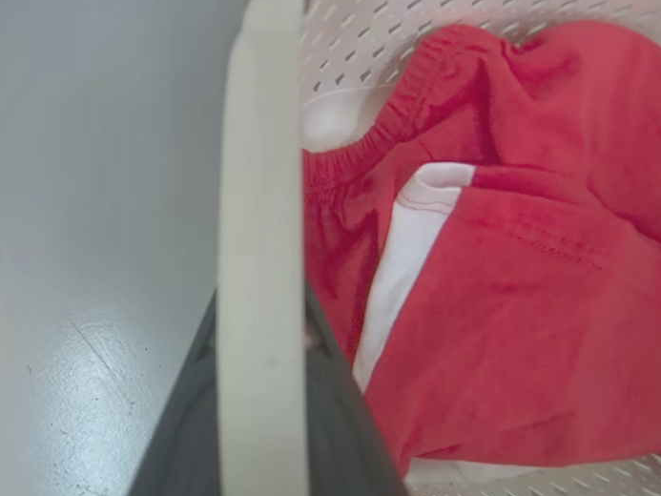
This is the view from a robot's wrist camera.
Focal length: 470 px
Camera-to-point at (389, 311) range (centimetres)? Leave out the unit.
18
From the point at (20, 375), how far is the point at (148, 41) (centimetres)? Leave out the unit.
24
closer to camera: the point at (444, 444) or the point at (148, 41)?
point at (444, 444)
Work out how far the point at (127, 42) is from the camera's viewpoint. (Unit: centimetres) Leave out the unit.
30
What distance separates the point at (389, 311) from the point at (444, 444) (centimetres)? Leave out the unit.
6
